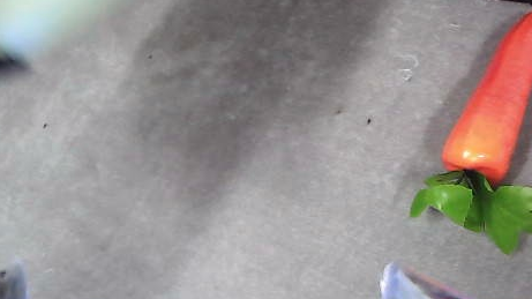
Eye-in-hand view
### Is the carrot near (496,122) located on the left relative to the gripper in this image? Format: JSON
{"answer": false}

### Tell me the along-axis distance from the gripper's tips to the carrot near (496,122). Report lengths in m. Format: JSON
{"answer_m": 0.200}

